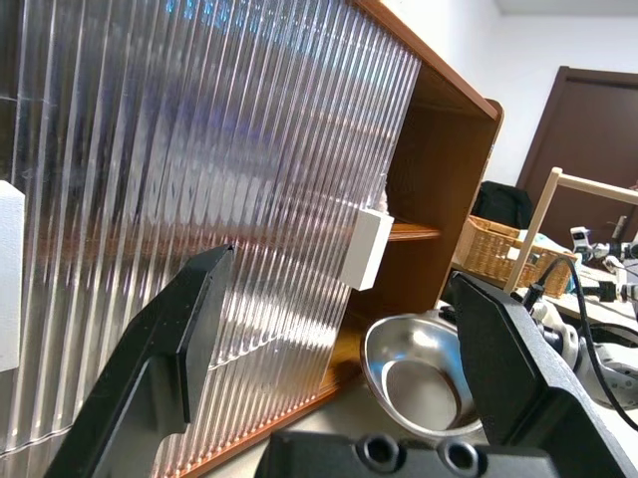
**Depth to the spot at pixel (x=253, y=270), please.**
0.227 metres, roughly.

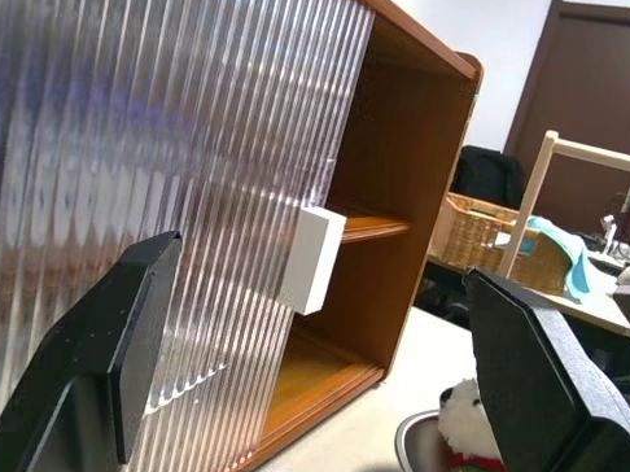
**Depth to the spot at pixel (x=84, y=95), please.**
0.157 metres, roughly.

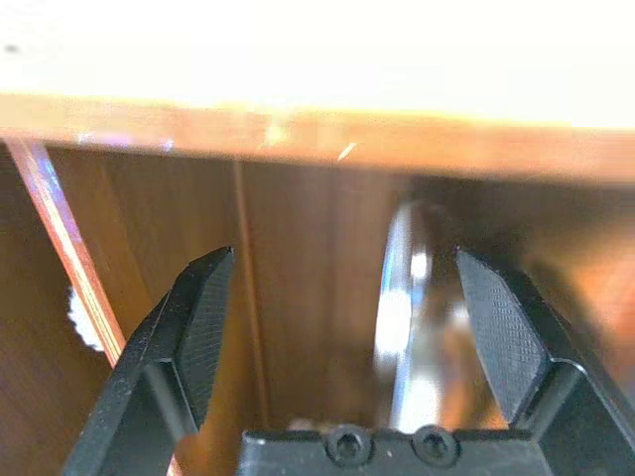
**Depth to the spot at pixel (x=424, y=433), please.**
0.065 metres, roughly.

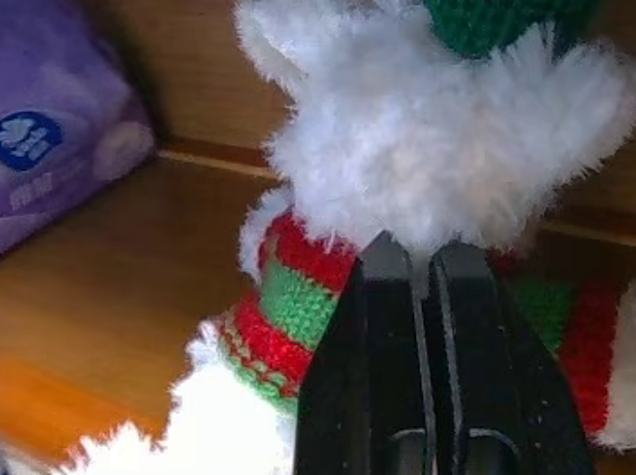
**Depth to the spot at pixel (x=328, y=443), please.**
0.074 metres, roughly.

